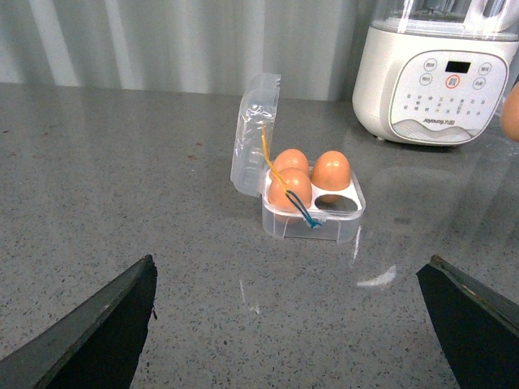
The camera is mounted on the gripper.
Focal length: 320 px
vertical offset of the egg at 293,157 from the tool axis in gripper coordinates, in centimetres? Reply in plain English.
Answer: It's 6.1 centimeters down in the gripper's frame.
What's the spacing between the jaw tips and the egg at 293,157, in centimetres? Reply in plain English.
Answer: Around 24.4 centimeters, I'd say.
